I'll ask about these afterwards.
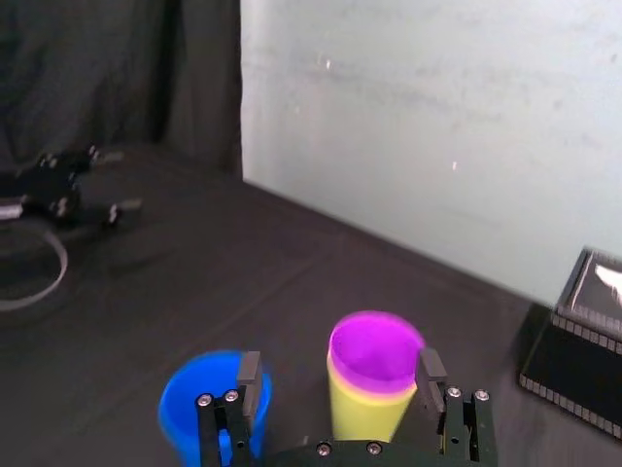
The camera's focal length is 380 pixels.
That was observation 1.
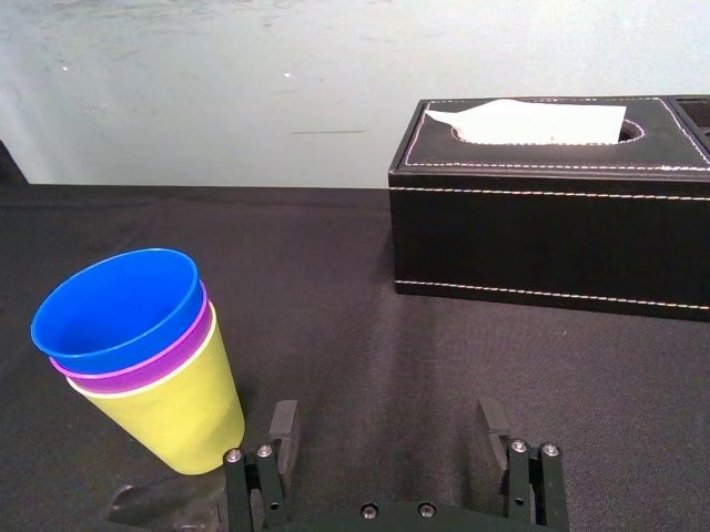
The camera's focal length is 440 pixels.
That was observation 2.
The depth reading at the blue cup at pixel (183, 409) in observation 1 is 25cm.
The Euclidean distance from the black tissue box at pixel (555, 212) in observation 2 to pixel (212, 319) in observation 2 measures 19cm.
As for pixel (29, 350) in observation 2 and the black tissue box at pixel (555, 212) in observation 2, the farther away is pixel (29, 350) in observation 2.
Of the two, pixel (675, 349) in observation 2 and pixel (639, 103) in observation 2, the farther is pixel (639, 103) in observation 2.
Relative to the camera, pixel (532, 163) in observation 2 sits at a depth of 24cm.
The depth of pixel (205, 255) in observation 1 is 50cm.
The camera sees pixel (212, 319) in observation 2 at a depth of 19cm.
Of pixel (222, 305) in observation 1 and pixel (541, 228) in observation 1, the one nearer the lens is pixel (222, 305) in observation 1.
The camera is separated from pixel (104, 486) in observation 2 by 22cm.
